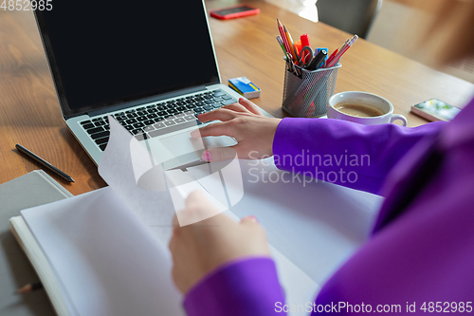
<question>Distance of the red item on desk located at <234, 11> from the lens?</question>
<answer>1359 millimetres, roughly.</answer>
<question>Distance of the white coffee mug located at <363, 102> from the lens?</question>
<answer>804 millimetres, roughly.</answer>
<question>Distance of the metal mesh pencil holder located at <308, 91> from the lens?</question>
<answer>836 millimetres, roughly.</answer>
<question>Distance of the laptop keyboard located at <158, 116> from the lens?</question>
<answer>813 millimetres, roughly.</answer>
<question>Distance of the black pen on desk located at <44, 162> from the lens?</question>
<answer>714 millimetres, roughly.</answer>
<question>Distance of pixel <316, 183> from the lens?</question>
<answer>708 millimetres, roughly.</answer>
